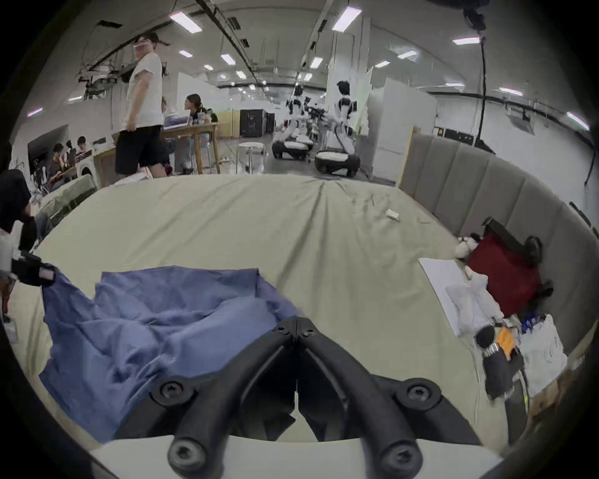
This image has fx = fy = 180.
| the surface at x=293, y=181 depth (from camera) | 76 centimetres. |
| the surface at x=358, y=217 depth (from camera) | 53 centimetres. |
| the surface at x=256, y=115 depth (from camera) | 590 centimetres. |
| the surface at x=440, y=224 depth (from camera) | 57 centimetres. |
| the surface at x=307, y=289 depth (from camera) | 30 centimetres. |
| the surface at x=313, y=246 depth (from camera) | 39 centimetres. |
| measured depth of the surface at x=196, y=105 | 153 centimetres. |
